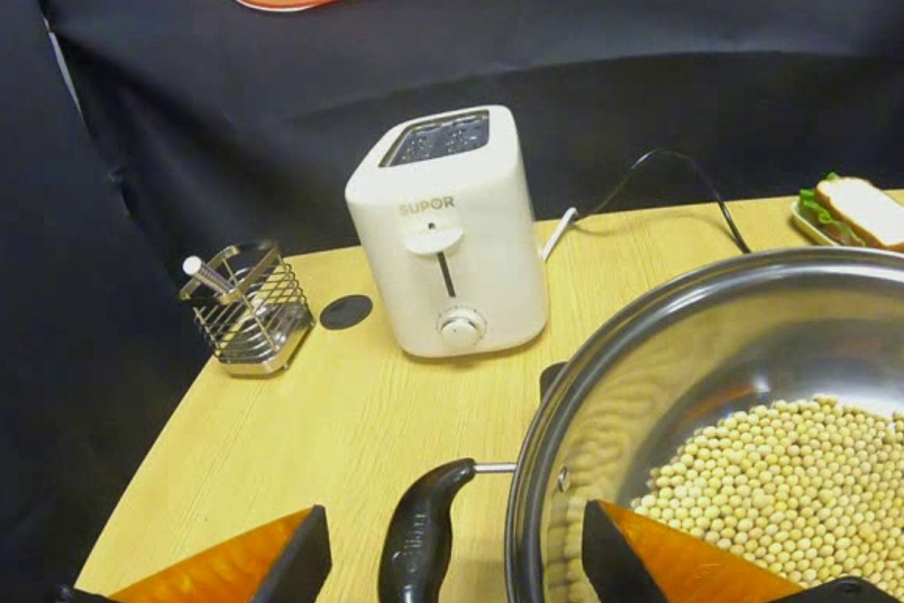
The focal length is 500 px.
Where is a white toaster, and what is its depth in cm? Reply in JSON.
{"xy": [437, 192], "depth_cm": 29.0}
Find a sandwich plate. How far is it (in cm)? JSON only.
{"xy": [798, 213], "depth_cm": 43.9}
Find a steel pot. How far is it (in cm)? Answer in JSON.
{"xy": [867, 325], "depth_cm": 19.7}
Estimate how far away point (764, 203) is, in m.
0.492
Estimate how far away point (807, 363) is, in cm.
21.5
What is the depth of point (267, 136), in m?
0.557
